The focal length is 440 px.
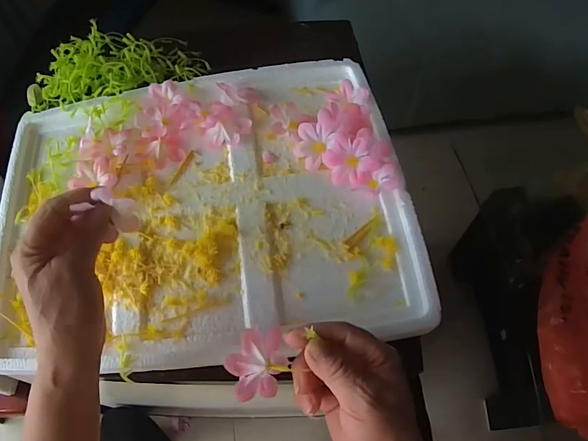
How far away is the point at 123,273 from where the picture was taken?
361mm

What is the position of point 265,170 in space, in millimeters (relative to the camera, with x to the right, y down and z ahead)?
(-27, -48, 420)

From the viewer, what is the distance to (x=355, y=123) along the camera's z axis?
1.391ft

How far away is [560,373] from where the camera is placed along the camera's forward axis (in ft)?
1.773

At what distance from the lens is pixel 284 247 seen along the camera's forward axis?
38.3cm

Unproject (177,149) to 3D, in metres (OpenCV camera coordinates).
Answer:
(-0.115, -0.071, 0.427)

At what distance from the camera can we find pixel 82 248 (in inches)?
10.00

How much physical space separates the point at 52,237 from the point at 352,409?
0.721ft

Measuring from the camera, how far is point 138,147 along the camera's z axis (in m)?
0.420

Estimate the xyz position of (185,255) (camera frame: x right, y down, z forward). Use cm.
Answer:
(-9.4, 3.1, 37.5)

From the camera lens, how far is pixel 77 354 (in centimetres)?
24.4

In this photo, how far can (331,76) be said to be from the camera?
0.478 m

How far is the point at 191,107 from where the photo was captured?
1.400ft

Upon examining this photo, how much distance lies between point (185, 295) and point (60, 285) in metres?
0.134
